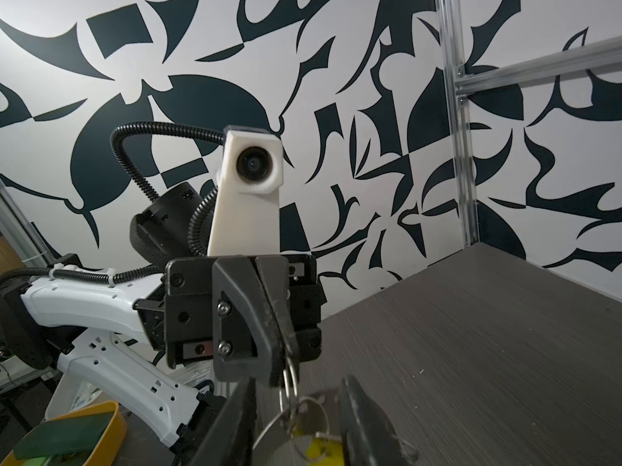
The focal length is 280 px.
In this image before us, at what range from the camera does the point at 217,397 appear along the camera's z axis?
0.428m

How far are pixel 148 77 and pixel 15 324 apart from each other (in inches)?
17.73

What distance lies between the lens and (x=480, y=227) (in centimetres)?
82.6

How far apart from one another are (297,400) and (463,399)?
1.594 feet

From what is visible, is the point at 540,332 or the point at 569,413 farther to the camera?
the point at 540,332

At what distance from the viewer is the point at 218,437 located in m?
0.067

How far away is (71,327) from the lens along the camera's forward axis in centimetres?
37.2

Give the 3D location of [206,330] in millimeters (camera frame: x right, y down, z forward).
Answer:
(-65, 56, 169)

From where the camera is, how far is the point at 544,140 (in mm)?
581

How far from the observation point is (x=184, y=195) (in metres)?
0.236

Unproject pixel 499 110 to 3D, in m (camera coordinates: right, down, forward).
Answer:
(0.425, -0.261, 0.646)

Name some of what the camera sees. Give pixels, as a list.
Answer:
- yellow key (318, 448)
- small silver ring (290, 381)

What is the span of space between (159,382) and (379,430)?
0.443m

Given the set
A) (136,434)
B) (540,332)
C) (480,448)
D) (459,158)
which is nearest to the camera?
(480,448)

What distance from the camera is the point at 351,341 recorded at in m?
0.637

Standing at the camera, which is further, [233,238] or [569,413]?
[569,413]

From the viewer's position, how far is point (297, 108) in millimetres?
631

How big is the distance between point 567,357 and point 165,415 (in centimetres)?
63.5
